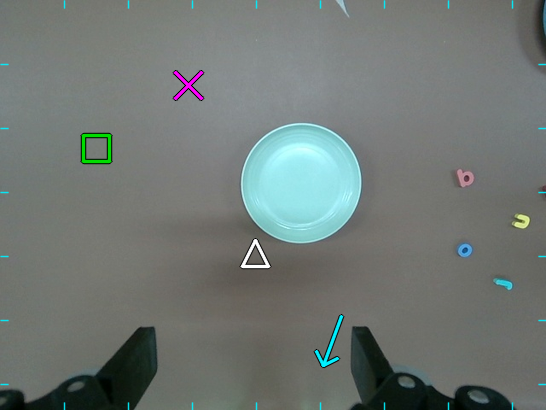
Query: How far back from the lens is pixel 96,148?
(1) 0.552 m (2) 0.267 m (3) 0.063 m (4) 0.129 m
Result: 1
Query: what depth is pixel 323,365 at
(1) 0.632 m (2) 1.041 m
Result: 1
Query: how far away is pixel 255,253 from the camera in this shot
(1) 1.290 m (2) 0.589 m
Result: 2
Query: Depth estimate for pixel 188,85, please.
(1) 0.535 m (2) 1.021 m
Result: 1
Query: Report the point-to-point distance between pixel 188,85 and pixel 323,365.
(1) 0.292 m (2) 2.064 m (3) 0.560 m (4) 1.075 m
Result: 3
